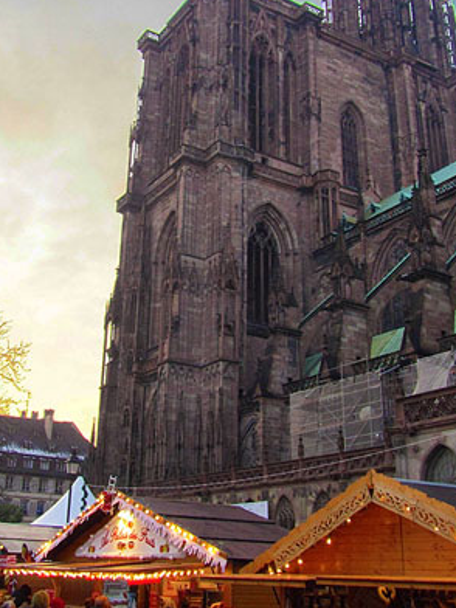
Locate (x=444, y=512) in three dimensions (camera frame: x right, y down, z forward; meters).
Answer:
(2.12, 2.04, 7.48)

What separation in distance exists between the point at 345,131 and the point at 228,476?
2567cm

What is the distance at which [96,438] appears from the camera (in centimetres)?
4126

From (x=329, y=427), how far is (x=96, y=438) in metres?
16.6

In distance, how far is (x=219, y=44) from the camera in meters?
41.6

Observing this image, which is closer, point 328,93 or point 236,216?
point 236,216

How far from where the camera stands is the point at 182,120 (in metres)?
43.3

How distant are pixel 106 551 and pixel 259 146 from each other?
33020 mm

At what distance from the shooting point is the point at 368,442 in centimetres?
2739

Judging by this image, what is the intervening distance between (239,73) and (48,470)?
119ft

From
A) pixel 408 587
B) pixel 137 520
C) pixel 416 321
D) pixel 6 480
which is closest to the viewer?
pixel 408 587

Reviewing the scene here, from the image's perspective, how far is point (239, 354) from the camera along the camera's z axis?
35.3 metres

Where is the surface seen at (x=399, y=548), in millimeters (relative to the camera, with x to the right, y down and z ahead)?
(1937, 2756, 8636)

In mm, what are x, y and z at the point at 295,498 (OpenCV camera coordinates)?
(2331, 6747, 26220)

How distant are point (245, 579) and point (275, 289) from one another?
92.1 feet

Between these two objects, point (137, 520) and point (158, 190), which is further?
point (158, 190)

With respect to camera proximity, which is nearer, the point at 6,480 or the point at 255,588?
the point at 255,588

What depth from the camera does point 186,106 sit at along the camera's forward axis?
42.3 m

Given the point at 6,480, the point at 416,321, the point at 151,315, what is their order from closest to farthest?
1. the point at 416,321
2. the point at 151,315
3. the point at 6,480

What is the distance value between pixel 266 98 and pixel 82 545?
34.9 metres

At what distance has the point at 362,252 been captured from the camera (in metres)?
37.1

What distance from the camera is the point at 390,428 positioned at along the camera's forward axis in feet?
64.5

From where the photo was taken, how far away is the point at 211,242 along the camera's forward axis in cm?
3740
